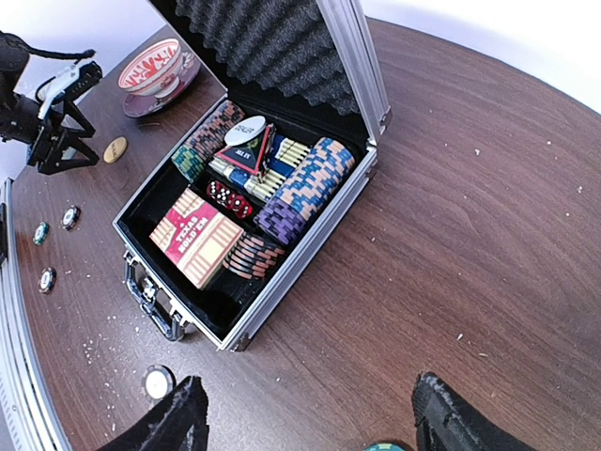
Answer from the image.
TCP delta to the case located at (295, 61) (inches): 0.4 left, then 4.4 up, then 8.2 forward
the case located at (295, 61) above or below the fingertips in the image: above
